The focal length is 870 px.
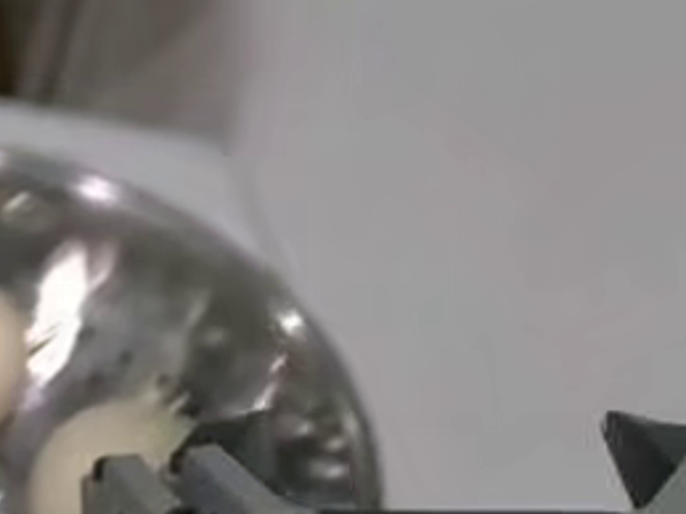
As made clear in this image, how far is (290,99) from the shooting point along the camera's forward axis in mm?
856

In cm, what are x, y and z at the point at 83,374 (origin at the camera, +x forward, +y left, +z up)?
(42.2, 12.2, -5.5)

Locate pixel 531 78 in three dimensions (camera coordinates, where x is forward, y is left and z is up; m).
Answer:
(0.561, -0.125, 0.118)

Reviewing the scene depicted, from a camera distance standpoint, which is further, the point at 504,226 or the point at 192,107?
the point at 192,107

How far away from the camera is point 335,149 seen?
76.7 centimetres

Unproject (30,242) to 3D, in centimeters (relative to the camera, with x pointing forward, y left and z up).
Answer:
(44.3, 15.5, 0.8)

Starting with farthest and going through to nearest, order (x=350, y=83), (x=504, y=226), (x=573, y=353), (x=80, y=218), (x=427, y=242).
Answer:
(x=350, y=83) → (x=427, y=242) → (x=504, y=226) → (x=573, y=353) → (x=80, y=218)

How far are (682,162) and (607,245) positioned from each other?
0.07 metres

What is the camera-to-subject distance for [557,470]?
0.50 metres

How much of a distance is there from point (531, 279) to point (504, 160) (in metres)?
0.09

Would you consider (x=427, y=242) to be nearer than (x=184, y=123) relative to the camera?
Yes

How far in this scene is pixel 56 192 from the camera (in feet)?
1.39

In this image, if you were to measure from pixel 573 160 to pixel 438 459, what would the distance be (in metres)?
0.22

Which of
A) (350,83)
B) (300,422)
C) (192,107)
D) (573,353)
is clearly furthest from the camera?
(192,107)

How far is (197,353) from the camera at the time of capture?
17.30 inches

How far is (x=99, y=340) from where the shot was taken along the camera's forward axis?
445 millimetres

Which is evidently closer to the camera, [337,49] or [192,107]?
[337,49]

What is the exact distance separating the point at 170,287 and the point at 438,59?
31.2 cm

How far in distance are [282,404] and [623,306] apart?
204 millimetres

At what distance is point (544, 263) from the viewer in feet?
1.74

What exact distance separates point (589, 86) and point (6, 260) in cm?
34.2

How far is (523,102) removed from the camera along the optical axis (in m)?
0.56

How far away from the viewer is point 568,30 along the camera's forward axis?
53.5 centimetres
